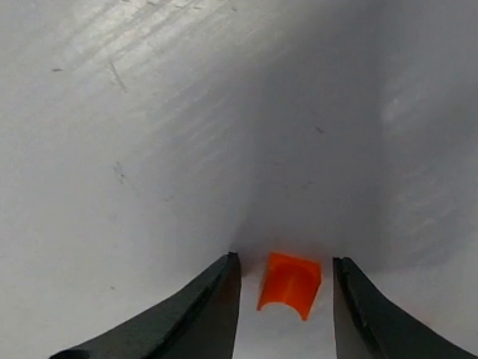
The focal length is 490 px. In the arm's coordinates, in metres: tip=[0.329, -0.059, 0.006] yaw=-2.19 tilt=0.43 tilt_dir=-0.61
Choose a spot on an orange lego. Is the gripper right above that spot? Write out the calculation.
Orange lego: pixel (289, 284)
Where the gripper would land: (284, 265)
Error right in the picture ≈ 0.002 m
Error up in the picture ≈ -0.005 m
Picture right, in the arm's axes = (cos(yaw), sin(yaw)) = (cos(-2.19), sin(-2.19)) = (-0.580, -0.814)
Picture up, in the arm's axes = (-sin(yaw), cos(yaw)) = (0.814, -0.580)
Move = error right × picture right + error up × picture up = 0.002 × (-0.580, -0.814) + (-0.005) × (0.814, -0.580) = (-0.005, 0.001) m
New position = tip + move = (0.329, -0.059) + (-0.005, 0.001) = (0.324, -0.058) m
Distance to move = √((-0.005)² + 0.001²) = 0.005 m
Lined up (within 0.02 m)? 0.005 < 0.02, so yes
